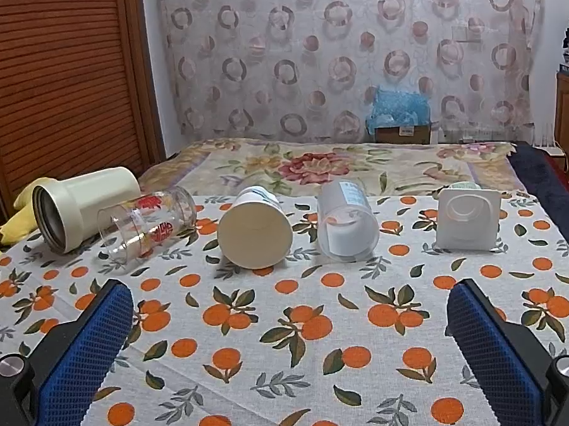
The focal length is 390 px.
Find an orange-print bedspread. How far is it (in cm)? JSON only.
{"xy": [290, 415], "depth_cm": 21.3}
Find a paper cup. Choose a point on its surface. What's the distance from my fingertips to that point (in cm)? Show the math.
Where the fingertips would meet: at (293, 283), depth ≈ 12.9 cm
Paper cup: at (255, 230), depth ≈ 36.4 cm
Ahead = object depth − fingertip depth = 36.4 − 12.9 = 23.5 cm
Right of the fingertips ≈ -3.4 cm
Down from the fingertips ≈ 1.4 cm
Straight-line distance = √(ahead² + right² + down²) = √(23.5² + (-3.4)² + 1.4²) = 23.8 cm
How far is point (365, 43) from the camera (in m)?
2.095
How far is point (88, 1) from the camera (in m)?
1.134
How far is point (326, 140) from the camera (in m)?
2.339
